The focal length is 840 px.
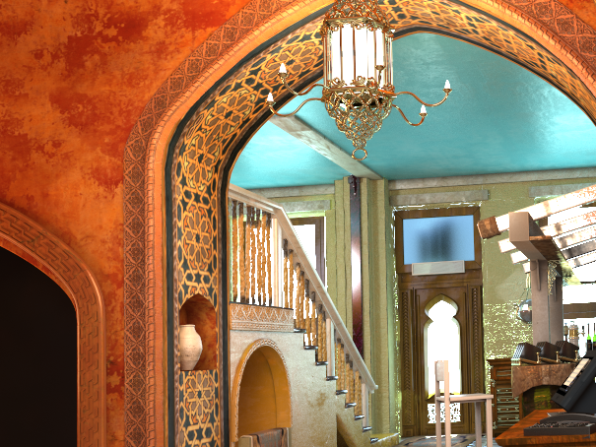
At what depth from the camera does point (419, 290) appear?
1472 centimetres

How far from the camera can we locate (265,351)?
9197mm

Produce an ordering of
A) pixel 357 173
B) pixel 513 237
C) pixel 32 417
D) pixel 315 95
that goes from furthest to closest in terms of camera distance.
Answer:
pixel 357 173
pixel 315 95
pixel 32 417
pixel 513 237

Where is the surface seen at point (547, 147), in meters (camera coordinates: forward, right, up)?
(12.35, 3.59, 1.20)

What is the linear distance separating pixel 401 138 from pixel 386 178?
2.70 m

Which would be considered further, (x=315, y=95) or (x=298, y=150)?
(x=298, y=150)

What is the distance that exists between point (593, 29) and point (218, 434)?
4725 mm

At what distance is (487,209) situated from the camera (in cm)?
1423

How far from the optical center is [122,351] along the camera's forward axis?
733 centimetres

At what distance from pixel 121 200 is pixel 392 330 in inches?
308

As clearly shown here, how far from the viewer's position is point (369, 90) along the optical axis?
5752mm

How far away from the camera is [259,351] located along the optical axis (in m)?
9.28

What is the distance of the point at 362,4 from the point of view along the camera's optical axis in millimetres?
5846

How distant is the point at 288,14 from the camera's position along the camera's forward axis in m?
7.17

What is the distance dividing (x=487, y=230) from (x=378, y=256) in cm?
687

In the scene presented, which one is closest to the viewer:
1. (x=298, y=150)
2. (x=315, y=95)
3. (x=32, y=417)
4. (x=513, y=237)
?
(x=513, y=237)

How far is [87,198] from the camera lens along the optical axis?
7630mm

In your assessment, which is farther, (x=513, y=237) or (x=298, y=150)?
(x=298, y=150)

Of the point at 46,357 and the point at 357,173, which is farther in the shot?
the point at 357,173

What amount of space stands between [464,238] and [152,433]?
847 cm

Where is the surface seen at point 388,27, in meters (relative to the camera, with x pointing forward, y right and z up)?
(5.91, 0.58, 1.33)

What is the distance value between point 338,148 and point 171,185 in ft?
17.3

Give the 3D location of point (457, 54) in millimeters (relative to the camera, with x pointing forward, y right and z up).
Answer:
(8732, 1555, 1743)
